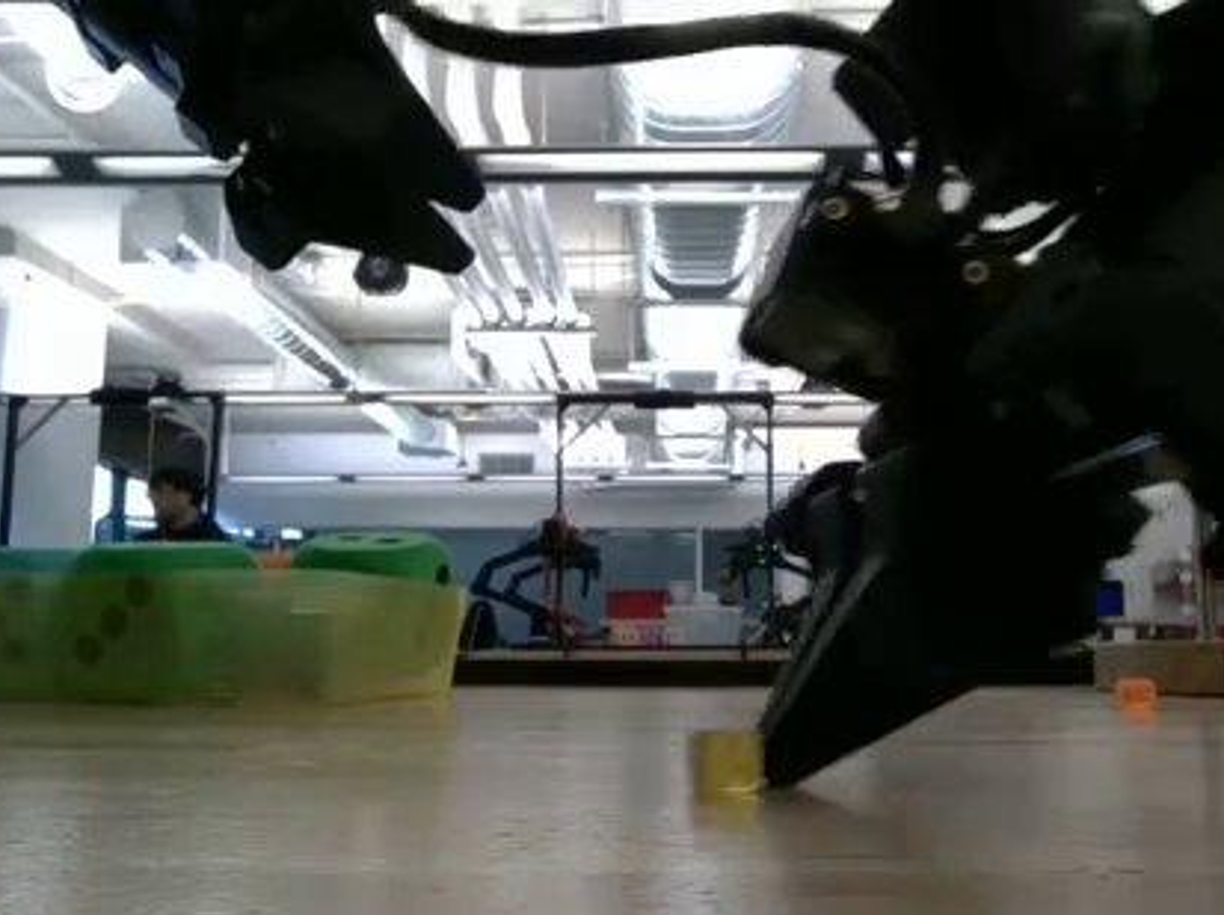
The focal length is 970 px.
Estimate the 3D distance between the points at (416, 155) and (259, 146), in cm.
8.6
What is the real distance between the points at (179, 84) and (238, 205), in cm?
6.4
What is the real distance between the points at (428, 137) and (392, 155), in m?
0.01
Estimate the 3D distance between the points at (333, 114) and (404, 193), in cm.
6.9
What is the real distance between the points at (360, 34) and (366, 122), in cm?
2.8
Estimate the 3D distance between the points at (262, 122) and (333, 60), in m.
0.06
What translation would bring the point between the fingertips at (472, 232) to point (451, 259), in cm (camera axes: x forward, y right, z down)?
1.9, -1.2, 0.4
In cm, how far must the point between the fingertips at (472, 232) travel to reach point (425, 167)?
3.5
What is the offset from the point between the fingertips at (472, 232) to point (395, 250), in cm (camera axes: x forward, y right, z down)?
1.6, -3.2, 0.2
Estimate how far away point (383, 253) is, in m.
0.36
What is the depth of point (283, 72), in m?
0.29
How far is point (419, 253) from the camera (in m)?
0.36
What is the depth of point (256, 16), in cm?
27.4
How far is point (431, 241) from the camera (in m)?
0.36
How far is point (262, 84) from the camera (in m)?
0.28
